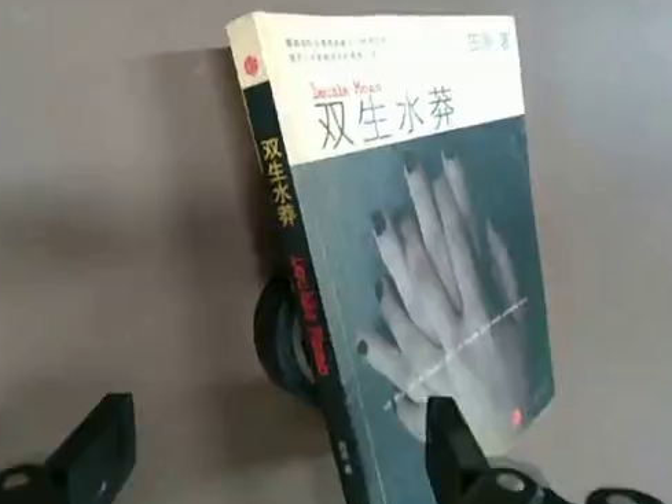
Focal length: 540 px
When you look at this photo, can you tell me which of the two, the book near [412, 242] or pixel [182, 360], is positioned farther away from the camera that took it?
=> The book near [412, 242]
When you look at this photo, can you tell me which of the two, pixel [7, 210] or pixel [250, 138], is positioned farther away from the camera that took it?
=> Pixel [250, 138]
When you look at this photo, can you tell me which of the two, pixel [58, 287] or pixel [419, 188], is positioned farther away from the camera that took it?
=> Pixel [419, 188]
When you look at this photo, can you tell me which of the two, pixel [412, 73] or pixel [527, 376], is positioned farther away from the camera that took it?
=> Pixel [527, 376]
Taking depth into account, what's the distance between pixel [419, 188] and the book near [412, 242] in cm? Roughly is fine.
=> Around 2 centimeters
